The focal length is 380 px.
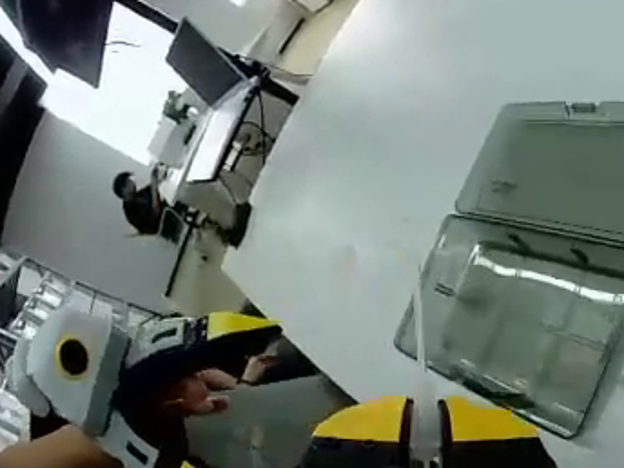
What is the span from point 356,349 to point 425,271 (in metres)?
0.14

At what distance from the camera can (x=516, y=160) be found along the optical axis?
0.909ft

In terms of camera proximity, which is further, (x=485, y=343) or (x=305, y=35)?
(x=305, y=35)

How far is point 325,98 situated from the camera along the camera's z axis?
0.74 metres

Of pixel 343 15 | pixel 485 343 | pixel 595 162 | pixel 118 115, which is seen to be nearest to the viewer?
pixel 595 162

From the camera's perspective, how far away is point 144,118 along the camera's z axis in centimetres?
388.9

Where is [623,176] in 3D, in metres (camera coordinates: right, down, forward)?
(0.208, -0.040, 0.195)

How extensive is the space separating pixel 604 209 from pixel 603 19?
236 millimetres

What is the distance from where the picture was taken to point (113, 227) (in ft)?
13.35

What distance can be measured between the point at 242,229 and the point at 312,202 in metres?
0.26

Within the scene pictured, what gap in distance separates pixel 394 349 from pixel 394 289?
62 millimetres

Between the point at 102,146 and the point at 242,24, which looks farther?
the point at 242,24

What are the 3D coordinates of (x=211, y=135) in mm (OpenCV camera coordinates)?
(-299, -276, 1051)

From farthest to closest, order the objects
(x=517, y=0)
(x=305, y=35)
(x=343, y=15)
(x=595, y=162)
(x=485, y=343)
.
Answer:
(x=305, y=35), (x=343, y=15), (x=517, y=0), (x=485, y=343), (x=595, y=162)

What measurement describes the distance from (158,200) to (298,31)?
2.95 metres

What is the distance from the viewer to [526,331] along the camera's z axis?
9.46 inches

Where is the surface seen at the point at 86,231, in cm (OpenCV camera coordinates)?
(-270.9, -1.9, 394.7)

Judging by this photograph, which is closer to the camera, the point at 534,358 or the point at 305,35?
the point at 534,358

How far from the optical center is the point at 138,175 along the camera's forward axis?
13.220 ft

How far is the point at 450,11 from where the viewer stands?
499 mm

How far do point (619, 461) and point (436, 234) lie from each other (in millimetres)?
262

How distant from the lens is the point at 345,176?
1.784 ft

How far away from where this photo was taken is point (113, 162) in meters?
3.88
